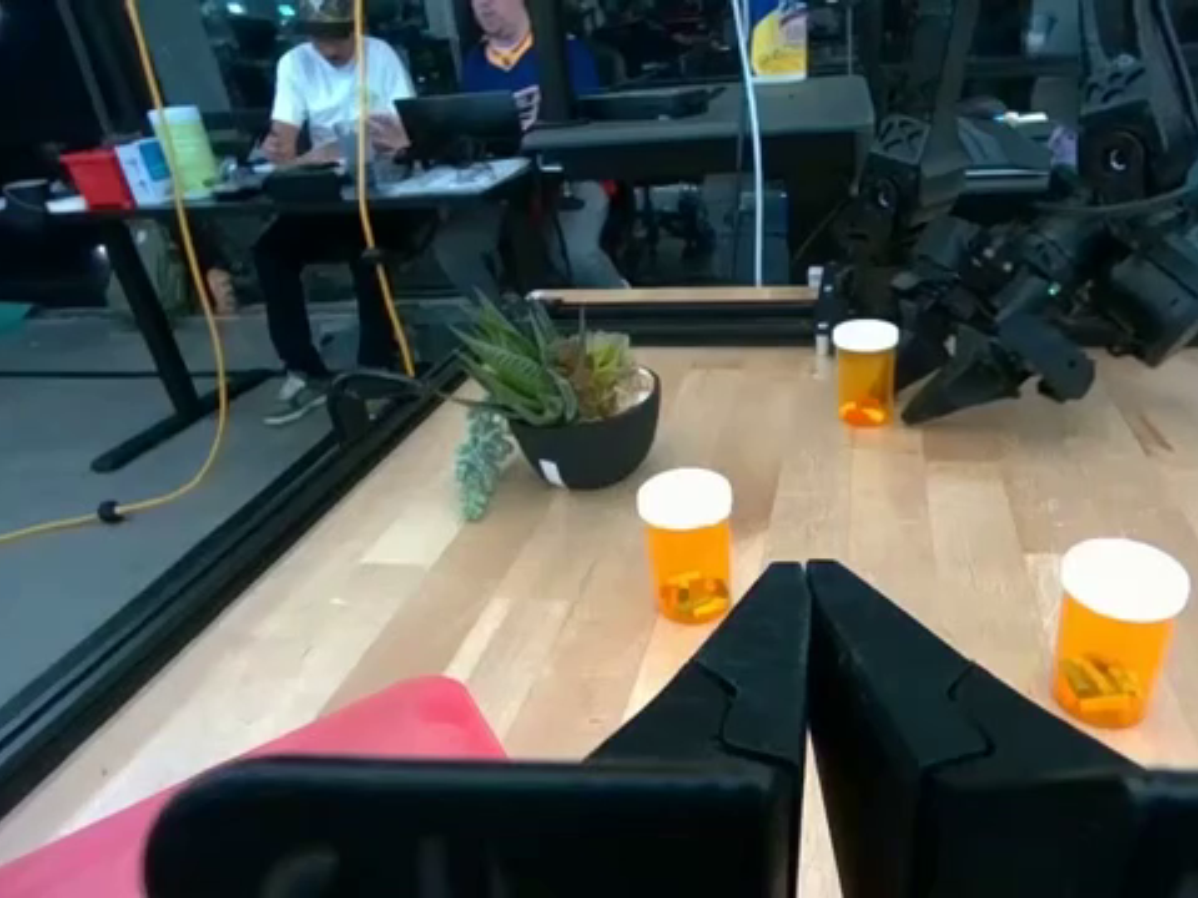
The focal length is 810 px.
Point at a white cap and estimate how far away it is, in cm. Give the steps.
Pixel: (685, 497)
Edges: (637, 500), (730, 500)
Apparent span = 730 - 637 = 93 px
Physical span: about 4.4 cm
Distance = focal length * physical span / apparent span = 810 * 4.4 / 93 = 38.3 cm
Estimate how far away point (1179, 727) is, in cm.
32.5
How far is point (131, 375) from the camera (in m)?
3.022
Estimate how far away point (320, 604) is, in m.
0.435
